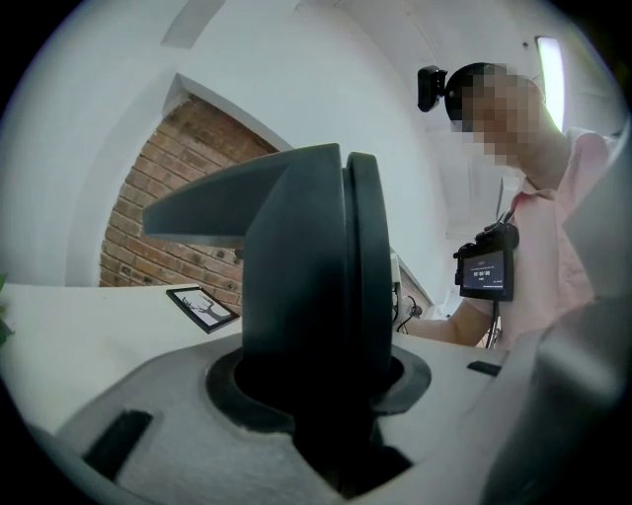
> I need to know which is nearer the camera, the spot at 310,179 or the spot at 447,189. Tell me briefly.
The nearer one is the spot at 310,179.
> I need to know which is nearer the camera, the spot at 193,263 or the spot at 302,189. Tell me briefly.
The nearer one is the spot at 302,189.
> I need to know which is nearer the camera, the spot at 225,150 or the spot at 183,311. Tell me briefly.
The nearer one is the spot at 183,311.
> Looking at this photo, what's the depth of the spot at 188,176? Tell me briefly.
It's 0.440 metres away.
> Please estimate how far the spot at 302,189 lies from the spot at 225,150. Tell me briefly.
That's roughly 0.693 metres.
